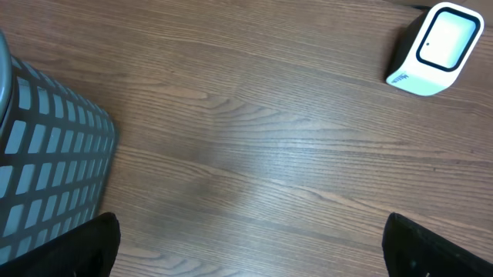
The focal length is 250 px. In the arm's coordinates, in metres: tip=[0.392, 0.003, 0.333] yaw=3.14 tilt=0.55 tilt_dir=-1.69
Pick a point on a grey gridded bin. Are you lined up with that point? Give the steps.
Grey gridded bin: at (58, 137)
Going straight down, the gripper lands at: (233, 176)
Error right in the image ~ -0.176 m
Error up in the image ~ 0.048 m
Image right, in the arm's axes = (cos(yaw), sin(yaw)) = (cos(3.14), sin(3.14)) = (-1.000, 0.002)
Image up, in the arm's axes = (-sin(yaw), cos(yaw)) = (-0.002, -1.000)
Move = error right * image right + error up * image up = -0.176 * (-1.000, 0.002) + 0.048 * (-0.002, -1.000) = (0.176, -0.048) m
Target = tip + move = (0.392, 0.003) + (0.176, -0.048) = (0.568, -0.045) m
Distance to move = sqrt(0.176**2 + (-0.048)**2) = 0.182 m
Lined up (within 0.02 m)? 0.182 >= 0.02, so no
